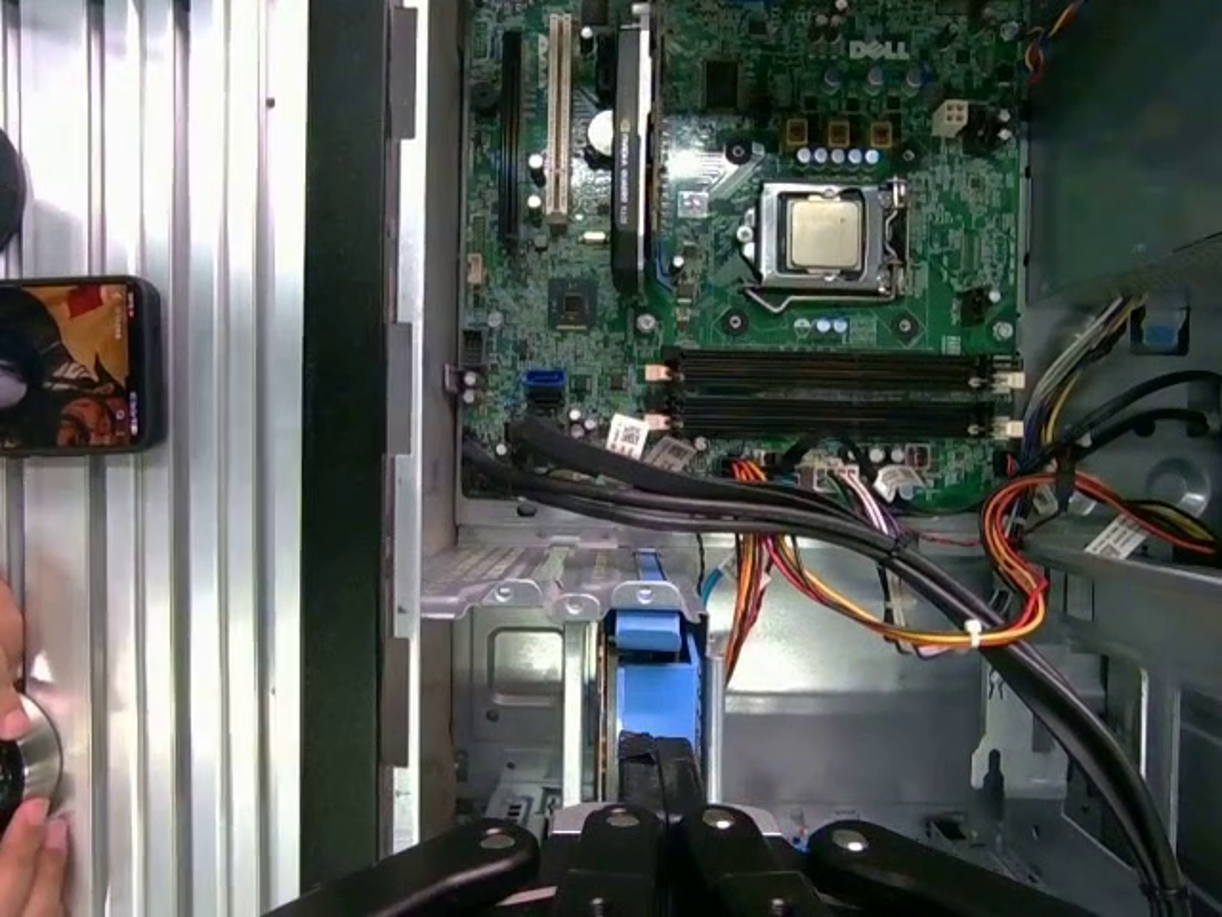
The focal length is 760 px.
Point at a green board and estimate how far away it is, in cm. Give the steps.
Pixel: (965, 199)
Endpoints: (464, 223), (1018, 223)
Size in the image = 1018 − 464 = 554 px
Physical size ≈ 24.3 cm
Distance from the camera = focal length × physical size ÷ size in the image = 760 × 24.3 ÷ 554 = 33.3 cm
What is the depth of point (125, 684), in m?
0.353
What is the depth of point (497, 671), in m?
0.347
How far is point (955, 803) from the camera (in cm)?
34.9
